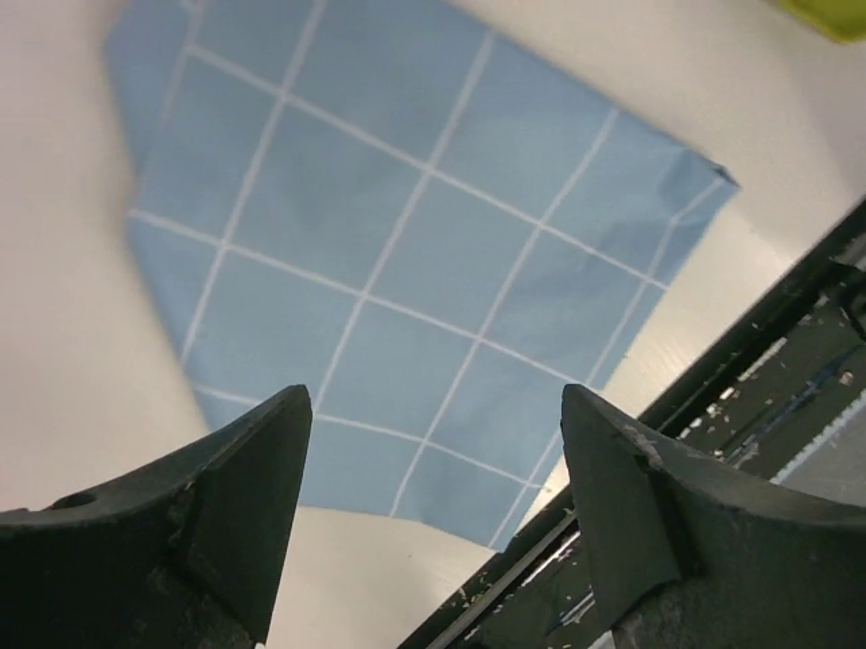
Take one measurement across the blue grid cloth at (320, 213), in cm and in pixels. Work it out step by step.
Physical size: about 32.1 cm
Opposite edges: (114, 82), (586, 383)
Size in pixels = sqrt((586 - 114)^2 + (383 - 82)^2) = 560 px
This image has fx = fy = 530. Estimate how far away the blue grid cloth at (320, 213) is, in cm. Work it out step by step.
Depth = focal length * physical size / size in pixels = 530 * 32.1 / 560 = 30.4 cm
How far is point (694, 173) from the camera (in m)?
0.318
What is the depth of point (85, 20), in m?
0.243
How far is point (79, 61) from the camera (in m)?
0.248
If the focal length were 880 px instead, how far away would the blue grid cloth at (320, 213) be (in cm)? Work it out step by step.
Depth = focal length * physical size / size in pixels = 880 * 32.1 / 560 = 50.4 cm
